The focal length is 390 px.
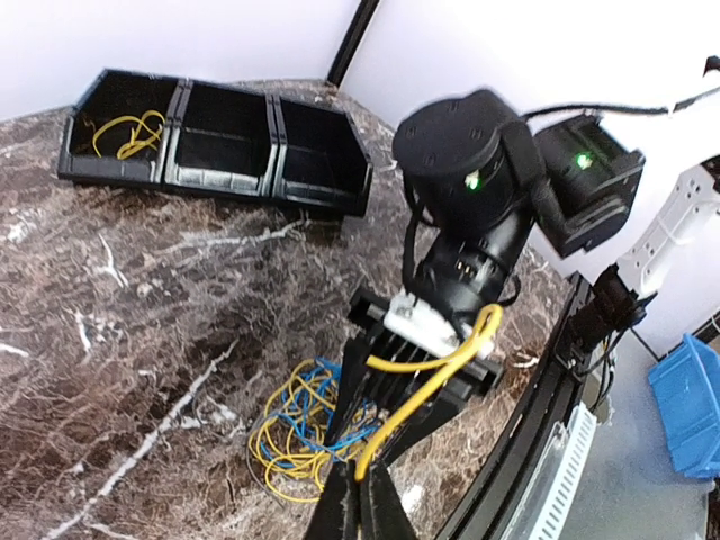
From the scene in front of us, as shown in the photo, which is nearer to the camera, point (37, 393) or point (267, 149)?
point (37, 393)

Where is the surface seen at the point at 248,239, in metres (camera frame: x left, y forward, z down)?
(0.111, 0.408, -0.035)

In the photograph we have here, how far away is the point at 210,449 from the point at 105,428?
82 millimetres

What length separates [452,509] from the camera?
28.9 centimetres

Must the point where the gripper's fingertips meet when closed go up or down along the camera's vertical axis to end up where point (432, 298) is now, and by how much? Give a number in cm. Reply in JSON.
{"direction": "up", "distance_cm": 3.8}

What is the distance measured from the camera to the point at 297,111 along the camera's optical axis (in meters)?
0.51

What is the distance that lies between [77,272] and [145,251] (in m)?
0.07

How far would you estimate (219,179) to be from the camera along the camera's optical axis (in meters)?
0.39

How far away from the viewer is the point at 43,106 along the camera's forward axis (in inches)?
16.69

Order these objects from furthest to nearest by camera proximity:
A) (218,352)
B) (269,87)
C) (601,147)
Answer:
(269,87), (218,352), (601,147)

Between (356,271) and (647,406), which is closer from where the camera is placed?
(356,271)

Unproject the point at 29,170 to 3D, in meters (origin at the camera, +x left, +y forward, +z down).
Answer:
(0.378, 0.334, -0.119)

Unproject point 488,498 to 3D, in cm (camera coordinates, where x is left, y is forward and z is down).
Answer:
(-13.1, 30.6, 21.5)

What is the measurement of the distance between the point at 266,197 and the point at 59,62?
0.41m

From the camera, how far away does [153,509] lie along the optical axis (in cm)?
20.6

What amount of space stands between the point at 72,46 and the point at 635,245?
829mm

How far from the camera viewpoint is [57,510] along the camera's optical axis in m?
0.17

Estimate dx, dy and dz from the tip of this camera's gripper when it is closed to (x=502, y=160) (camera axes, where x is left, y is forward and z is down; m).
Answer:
(-0.075, 0.090, -0.111)

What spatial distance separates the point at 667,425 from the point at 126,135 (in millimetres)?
958

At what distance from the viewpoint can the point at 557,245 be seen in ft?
0.70

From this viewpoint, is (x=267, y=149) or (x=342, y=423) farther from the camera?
(x=267, y=149)

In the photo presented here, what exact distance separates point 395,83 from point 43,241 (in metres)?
0.78

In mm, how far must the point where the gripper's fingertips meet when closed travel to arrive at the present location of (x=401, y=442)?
131

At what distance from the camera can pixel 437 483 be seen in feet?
0.99

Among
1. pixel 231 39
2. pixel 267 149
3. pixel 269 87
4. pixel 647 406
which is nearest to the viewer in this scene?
pixel 267 149

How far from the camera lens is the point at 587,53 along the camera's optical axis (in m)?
0.53

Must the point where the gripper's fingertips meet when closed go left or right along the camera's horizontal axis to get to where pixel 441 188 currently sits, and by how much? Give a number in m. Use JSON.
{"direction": "right", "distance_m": 0.041}
